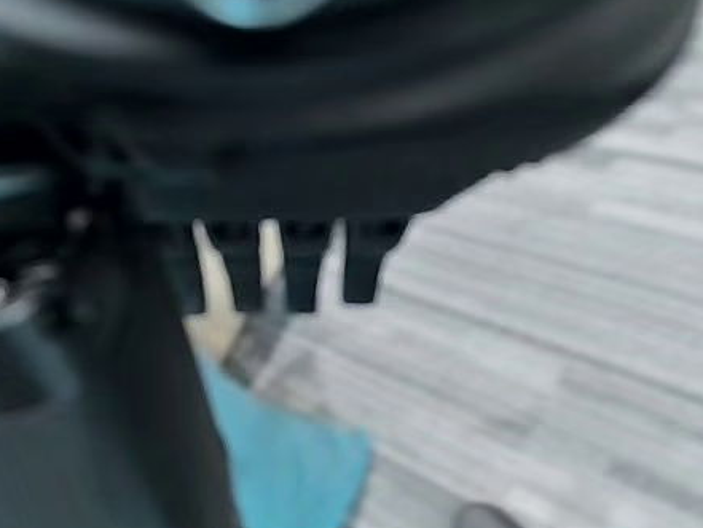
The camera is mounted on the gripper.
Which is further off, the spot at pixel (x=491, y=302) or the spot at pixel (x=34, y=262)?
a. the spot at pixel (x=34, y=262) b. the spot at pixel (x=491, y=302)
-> b
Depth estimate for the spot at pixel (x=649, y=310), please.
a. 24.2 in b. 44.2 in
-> a
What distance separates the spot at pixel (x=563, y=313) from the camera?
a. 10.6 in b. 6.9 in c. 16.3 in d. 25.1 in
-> d
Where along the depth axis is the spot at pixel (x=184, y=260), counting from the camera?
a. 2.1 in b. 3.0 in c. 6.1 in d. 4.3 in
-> d
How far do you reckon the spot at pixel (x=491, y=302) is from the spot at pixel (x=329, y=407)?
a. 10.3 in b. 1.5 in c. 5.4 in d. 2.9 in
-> a
